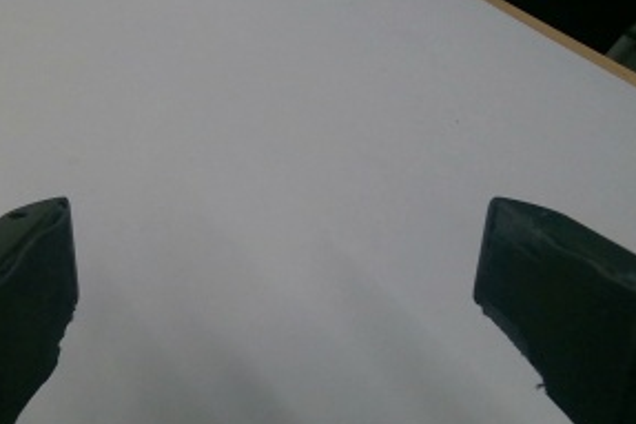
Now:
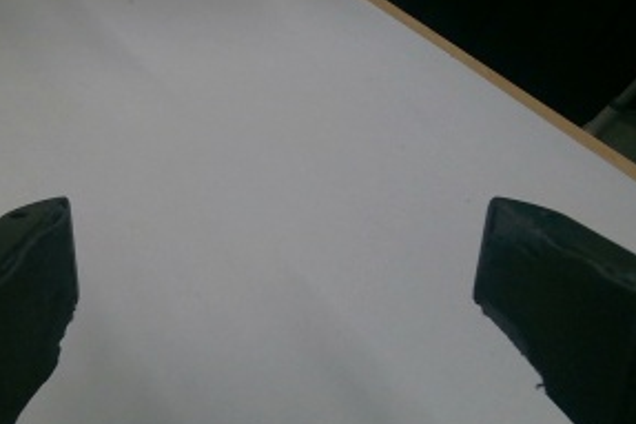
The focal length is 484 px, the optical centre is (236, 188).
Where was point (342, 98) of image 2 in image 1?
[322, 24]
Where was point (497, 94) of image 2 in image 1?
[497, 13]
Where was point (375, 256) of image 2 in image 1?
[357, 182]
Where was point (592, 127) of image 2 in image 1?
[612, 56]
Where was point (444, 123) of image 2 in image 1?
[437, 44]
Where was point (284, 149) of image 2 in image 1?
[255, 77]
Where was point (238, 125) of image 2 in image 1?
[203, 55]
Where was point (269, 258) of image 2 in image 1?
[235, 189]
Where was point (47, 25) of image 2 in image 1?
out of view
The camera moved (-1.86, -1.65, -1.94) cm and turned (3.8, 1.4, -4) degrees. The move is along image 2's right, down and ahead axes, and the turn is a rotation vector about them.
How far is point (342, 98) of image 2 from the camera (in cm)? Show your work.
Match in image 1: (322, 24)
Lens distortion: small
Without the rotation = (322, 24) rotated by (-3.8, -1.4, 4) degrees = (318, 65)
Parallax in y = 65 - 98 = -33 px
Pixels from centre = 65 - 188 = -123 px
Depth = (focal length * move down - pixels from centre * move ahead) / parallax = (484 * (-1.65) - (-123) * (-1.94)) / (-33) = (-798.6 - 238.62) / (-33) = -1037.22 / (-33) = 31.4 cm
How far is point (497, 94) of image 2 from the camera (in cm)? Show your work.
Match in image 1: (497, 13)
Lens distortion: small
Without the rotation = (497, 13) rotated by (-3.8, -1.4, 4) degrees = (487, 68)
Parallax in y = 68 - 94 = -26 px
Pixels from centre = 68 - 188 = -120 px
Depth = (focal length * move down - pixels from centre * move ahead) / parallax = (484 * (-1.65) - (-120) * (-1.94)) / (-26) = (-798.6 - 232.8) / (-26) = -1031.4 / (-26) = 39.7 cm
